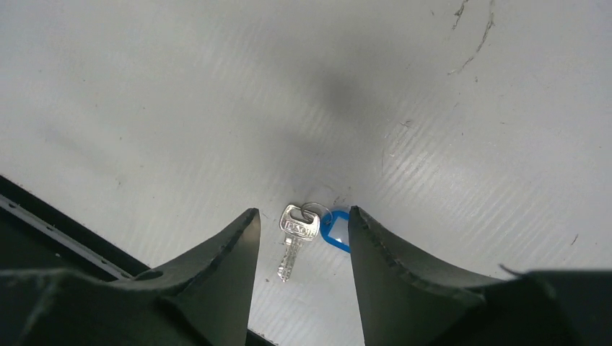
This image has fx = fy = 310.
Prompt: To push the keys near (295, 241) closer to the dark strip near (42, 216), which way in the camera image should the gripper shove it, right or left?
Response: left

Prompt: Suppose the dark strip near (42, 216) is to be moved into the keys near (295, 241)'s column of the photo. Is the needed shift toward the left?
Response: no

